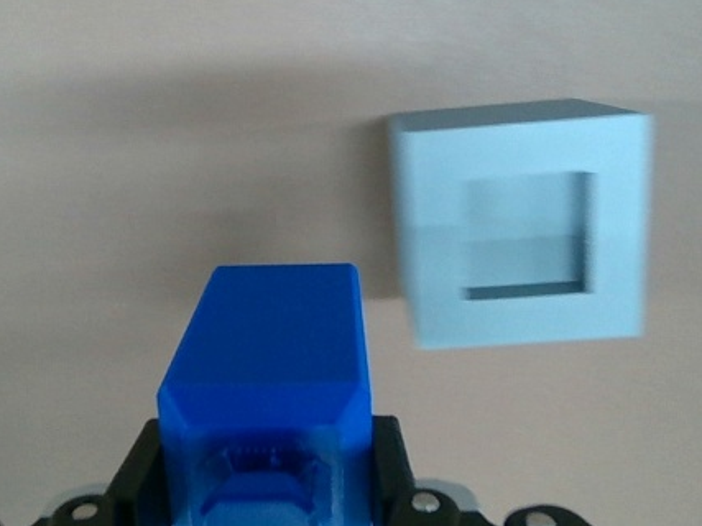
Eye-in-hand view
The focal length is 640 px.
**Please compare the spot at x=295, y=125 and the spot at x=398, y=513 and say which is nearer to the camera.**
Closer: the spot at x=398, y=513

**Please compare the spot at x=303, y=406 and the spot at x=645, y=475 and say which is nearer to the camera.**
Closer: the spot at x=303, y=406

**Where along the depth axis is the spot at x=681, y=148, counting from the camera?**
Its depth is about 12.7 inches.

**depth of the spot at x=663, y=370**
It's roughly 14.3 inches from the lens.

